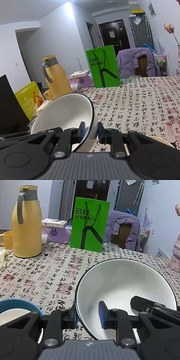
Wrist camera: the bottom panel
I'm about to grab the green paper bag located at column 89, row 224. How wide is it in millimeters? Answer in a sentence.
My estimate is 176 mm.

